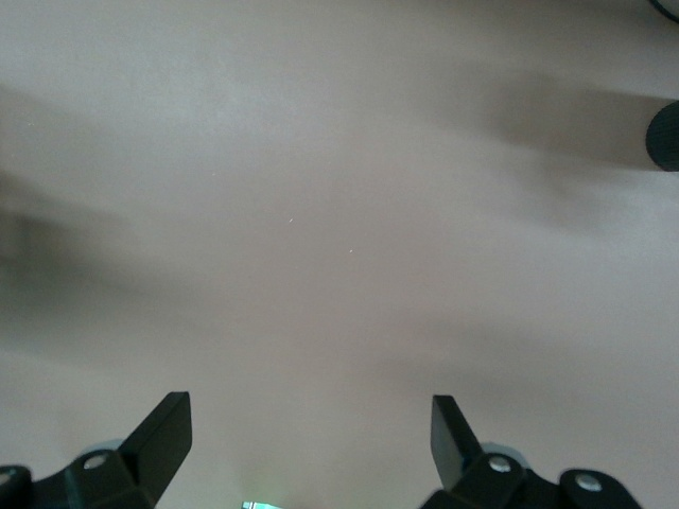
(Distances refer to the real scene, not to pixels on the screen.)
Measure how far the point at x=112, y=341 and the point at x=73, y=351 are from each other.

2.7 inches.

Measure how far the point at x=571, y=473 and the point at x=37, y=437 are from each other.

33.4 inches.

Measure how far the point at x=634, y=478 and the point at x=581, y=216 are from each other.

16.9 inches.

I want to know how far the point at x=112, y=341 is from the camera.

25.4 inches.

